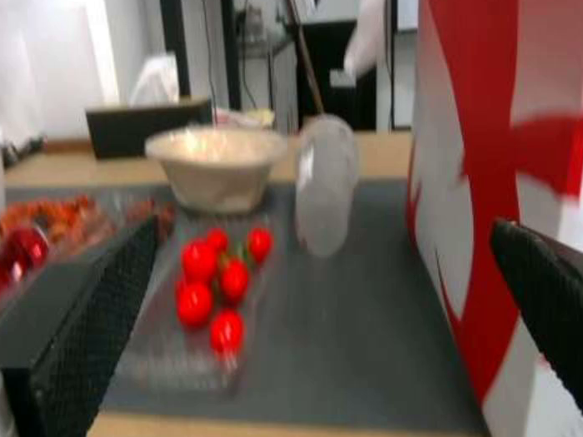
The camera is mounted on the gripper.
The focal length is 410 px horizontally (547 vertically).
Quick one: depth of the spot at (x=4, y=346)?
About 7.1 cm.

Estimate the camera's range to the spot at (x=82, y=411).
About 8.1 cm.

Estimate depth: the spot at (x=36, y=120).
About 92.1 cm.

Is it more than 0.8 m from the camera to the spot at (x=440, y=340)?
No.

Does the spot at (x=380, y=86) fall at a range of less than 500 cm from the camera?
Yes.

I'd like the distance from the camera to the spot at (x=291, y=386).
About 30.2 cm.

